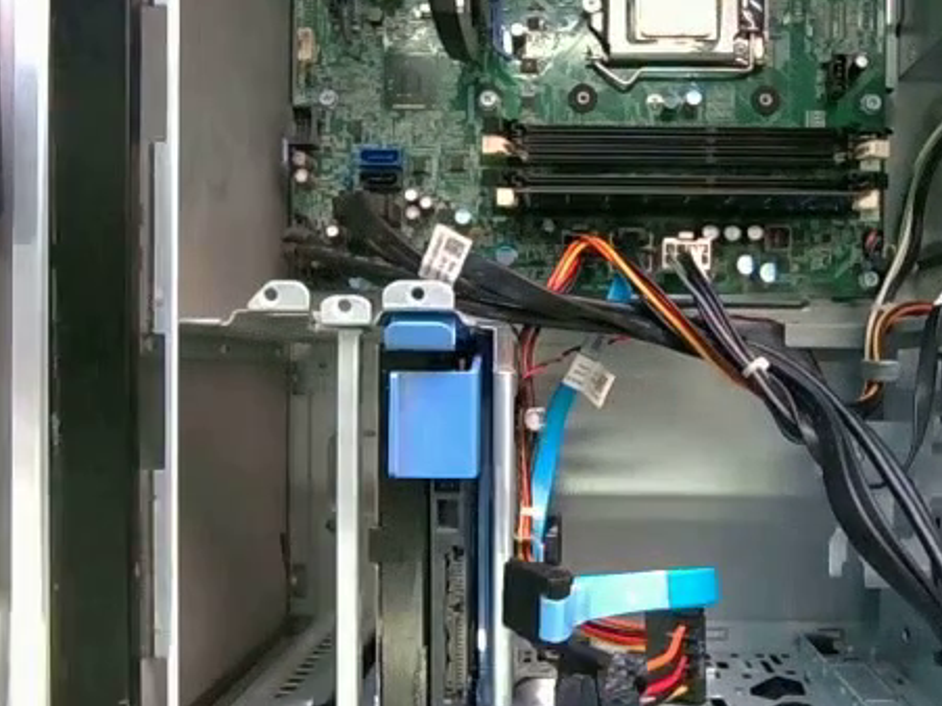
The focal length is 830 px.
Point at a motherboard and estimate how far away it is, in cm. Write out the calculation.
Location: (638, 63)
Endpoints: (295, 88), (886, 88)
Apparent size = 886 - 295 = 591 px
Real size ≈ 24.3 cm
Depth = focal length * real size / apparent size = 830 * 24.3 / 591 = 34.1 cm
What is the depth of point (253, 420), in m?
0.313
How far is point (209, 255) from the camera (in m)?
0.260
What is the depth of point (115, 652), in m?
0.187
